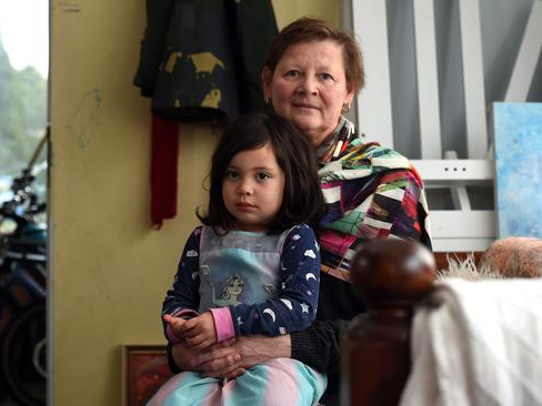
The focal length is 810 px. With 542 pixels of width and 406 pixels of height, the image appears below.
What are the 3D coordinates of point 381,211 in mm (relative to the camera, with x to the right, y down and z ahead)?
(236, 18, 1739)

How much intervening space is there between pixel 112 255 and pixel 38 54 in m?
2.36

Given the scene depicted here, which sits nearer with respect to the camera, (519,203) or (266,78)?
(266,78)

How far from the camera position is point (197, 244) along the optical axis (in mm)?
1638

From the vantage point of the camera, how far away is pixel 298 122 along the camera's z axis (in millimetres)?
1849

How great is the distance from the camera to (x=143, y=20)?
112 inches

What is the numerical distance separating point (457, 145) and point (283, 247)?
137 cm

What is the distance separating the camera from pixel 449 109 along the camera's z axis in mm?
2772

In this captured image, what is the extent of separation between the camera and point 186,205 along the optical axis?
2.86 m

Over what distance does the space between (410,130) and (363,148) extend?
98 cm

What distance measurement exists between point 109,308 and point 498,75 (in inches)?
62.1

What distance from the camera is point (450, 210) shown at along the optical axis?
8.63 feet

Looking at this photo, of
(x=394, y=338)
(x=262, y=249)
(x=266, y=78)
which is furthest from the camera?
(x=266, y=78)

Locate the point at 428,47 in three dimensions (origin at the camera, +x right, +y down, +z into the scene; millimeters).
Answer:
(507, -503, 2629)

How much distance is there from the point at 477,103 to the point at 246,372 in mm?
1504

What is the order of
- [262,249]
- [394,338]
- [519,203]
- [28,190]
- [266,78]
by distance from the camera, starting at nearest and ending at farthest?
1. [394,338]
2. [262,249]
3. [266,78]
4. [519,203]
5. [28,190]

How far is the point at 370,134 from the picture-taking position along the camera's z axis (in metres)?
2.56

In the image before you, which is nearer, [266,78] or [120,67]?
[266,78]

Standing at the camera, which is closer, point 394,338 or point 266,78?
point 394,338

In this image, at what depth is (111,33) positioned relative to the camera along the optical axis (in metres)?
2.84

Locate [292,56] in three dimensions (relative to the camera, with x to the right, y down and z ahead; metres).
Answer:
(0.05, -0.35, 1.91)

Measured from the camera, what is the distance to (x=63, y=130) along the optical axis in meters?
2.83

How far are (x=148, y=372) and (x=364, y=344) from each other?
220 cm
